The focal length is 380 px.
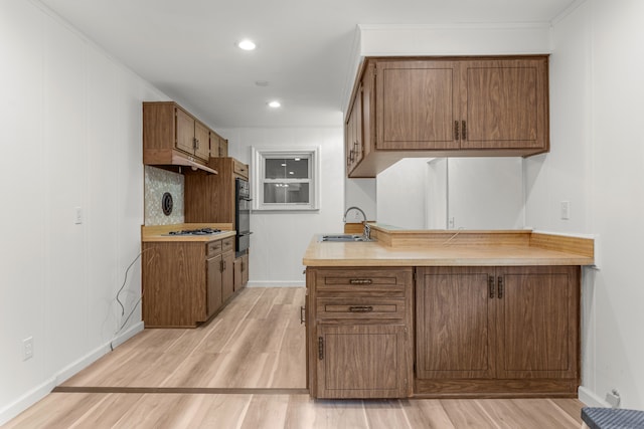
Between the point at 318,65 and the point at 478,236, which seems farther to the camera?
the point at 318,65

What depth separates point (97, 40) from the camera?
2.89 meters

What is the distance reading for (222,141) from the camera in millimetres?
5457

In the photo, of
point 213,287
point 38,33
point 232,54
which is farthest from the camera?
point 213,287

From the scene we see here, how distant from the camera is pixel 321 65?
3.38 meters

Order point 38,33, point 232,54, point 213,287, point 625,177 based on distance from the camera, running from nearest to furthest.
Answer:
point 625,177 < point 38,33 < point 232,54 < point 213,287

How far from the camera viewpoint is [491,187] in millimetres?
2883

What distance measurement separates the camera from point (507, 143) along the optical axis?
8.52 feet

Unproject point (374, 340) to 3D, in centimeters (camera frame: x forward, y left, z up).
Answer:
(213, -30, -71)

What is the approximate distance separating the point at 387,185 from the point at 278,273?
8.90ft

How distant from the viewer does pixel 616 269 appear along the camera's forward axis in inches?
79.3

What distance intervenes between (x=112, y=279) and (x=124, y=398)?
118cm

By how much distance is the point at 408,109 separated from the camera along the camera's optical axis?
261 centimetres

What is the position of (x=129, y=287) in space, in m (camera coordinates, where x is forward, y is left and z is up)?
(3.45, 1.77, -0.67)

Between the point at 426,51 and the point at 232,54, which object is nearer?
the point at 426,51

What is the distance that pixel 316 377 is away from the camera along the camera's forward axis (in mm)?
2152

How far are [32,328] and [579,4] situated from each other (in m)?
3.88

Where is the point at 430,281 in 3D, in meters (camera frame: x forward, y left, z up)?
(2.20, -0.63, -0.39)

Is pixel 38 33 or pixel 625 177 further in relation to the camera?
pixel 38 33

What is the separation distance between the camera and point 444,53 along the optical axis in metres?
2.61

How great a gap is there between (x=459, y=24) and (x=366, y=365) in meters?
2.34

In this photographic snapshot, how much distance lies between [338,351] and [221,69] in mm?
2680

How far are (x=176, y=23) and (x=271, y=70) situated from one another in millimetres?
1025
